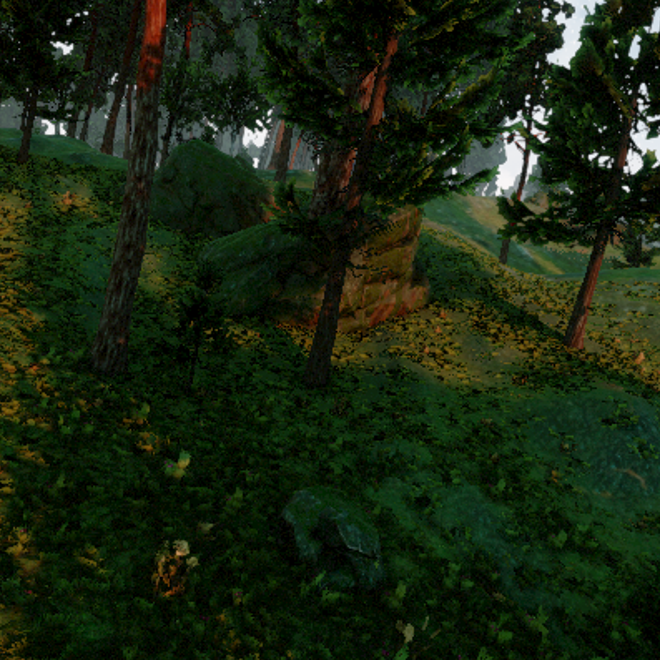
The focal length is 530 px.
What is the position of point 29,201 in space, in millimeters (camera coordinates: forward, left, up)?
(24542, 14264, 6078)

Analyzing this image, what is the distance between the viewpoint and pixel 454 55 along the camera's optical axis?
15.6 meters

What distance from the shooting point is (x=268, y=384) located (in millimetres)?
16004

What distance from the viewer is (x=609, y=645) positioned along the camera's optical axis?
10662 millimetres

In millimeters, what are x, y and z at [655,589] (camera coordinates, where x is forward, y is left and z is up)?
(9282, -5468, -4350)

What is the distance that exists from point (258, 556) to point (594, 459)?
1132cm

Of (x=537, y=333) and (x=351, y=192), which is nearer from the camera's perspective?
(x=351, y=192)

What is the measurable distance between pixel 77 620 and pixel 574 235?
22.6 m

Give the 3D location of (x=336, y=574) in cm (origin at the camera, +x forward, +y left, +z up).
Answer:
(881, -10, -397)

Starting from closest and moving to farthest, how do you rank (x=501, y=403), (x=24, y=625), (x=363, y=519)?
(x=24, y=625) < (x=363, y=519) < (x=501, y=403)

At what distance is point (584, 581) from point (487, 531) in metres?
2.24

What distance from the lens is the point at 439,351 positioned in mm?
21257

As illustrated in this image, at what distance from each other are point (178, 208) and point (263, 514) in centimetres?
2170

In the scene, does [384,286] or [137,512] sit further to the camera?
[384,286]

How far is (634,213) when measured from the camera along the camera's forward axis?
20.2 meters

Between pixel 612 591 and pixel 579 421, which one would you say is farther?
pixel 579 421

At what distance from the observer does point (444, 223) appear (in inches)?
2442

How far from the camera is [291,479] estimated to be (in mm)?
11771

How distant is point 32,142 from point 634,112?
119 feet

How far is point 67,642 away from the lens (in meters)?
6.51

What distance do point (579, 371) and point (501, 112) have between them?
104ft

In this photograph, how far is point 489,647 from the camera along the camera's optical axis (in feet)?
29.3

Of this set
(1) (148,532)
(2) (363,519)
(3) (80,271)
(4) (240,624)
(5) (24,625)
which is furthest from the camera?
(3) (80,271)
